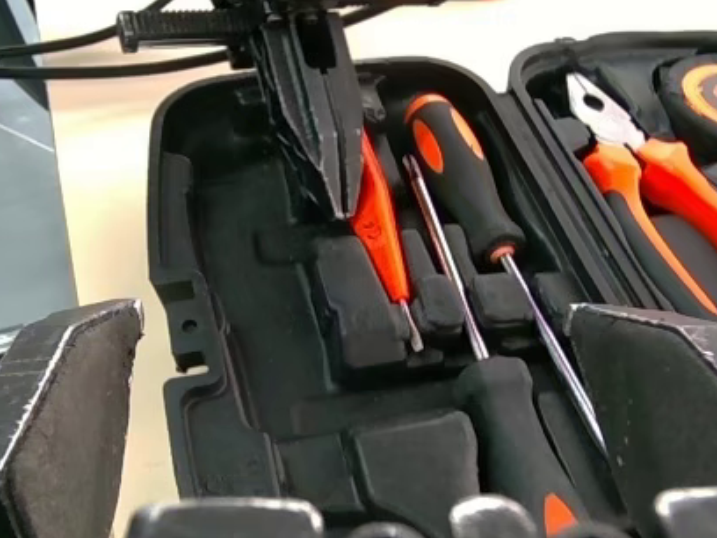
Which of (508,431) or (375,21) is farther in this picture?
(375,21)

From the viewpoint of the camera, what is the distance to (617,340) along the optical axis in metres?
0.090

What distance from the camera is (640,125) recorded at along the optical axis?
0.300m

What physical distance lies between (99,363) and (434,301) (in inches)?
6.29

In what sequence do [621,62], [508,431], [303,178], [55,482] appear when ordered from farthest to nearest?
[621,62]
[303,178]
[508,431]
[55,482]

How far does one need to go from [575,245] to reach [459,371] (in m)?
0.062

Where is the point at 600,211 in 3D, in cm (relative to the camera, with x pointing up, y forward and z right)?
(2.0, 25.8, 8.7)

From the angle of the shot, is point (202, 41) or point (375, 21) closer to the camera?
point (202, 41)

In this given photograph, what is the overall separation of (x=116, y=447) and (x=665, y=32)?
322mm

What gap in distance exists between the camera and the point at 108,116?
0.305 metres

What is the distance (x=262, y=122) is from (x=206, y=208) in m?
0.047

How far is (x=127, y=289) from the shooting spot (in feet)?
0.803

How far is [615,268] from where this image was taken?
9.53 inches

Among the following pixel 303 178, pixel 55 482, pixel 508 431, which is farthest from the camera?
pixel 303 178

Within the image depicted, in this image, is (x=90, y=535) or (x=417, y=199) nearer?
(x=90, y=535)

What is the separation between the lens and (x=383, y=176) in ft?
0.847

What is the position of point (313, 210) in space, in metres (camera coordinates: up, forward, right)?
(0.022, 0.262, -0.017)

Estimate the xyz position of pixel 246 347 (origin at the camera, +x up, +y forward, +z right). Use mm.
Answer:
(-26, 233, -37)

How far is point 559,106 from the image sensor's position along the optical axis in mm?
311

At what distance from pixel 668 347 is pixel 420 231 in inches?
7.26

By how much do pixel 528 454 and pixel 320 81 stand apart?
0.453ft

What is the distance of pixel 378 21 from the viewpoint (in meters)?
0.373

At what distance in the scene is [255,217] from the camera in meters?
0.265
